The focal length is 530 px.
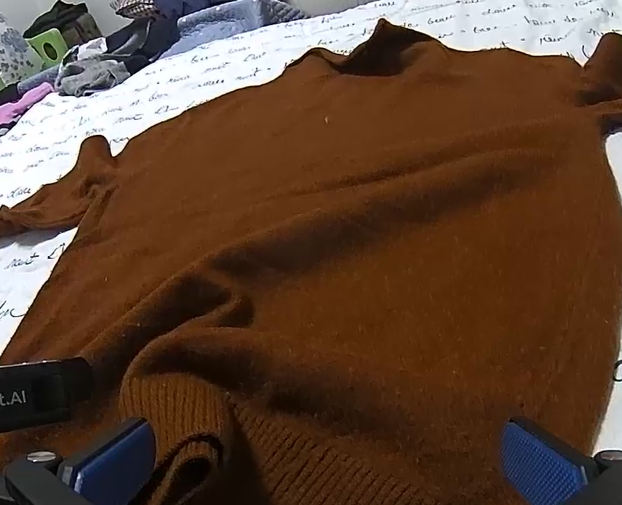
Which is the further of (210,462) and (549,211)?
(549,211)

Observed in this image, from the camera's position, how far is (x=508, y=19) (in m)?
0.52

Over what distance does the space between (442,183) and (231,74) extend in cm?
41.8

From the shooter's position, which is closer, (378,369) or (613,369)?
(613,369)

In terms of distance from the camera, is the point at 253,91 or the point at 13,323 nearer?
the point at 13,323

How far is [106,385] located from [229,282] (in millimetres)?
82

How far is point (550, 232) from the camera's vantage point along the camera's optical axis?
0.789 ft

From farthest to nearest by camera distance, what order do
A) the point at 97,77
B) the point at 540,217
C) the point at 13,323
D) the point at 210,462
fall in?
the point at 97,77
the point at 13,323
the point at 540,217
the point at 210,462

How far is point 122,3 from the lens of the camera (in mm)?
1851

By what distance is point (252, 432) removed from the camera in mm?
195

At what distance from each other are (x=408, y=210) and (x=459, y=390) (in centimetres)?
12.0

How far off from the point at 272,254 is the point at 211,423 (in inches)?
4.57

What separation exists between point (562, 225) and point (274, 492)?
17.9cm

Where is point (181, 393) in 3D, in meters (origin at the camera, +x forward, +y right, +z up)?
(0.196, -0.050, -0.053)

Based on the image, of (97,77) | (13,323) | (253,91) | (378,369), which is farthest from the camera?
(97,77)

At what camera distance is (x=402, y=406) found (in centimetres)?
18.6

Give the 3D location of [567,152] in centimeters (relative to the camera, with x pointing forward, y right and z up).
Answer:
(28.6, 14.8, 6.1)

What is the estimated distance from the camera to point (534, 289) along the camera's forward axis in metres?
0.22

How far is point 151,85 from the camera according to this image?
721mm

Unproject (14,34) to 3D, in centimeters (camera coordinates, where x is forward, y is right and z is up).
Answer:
(222.0, -146.3, 110.8)

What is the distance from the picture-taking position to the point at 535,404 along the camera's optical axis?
17.2cm

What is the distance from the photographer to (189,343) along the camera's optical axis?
21.8 centimetres

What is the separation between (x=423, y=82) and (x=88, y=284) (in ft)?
0.99
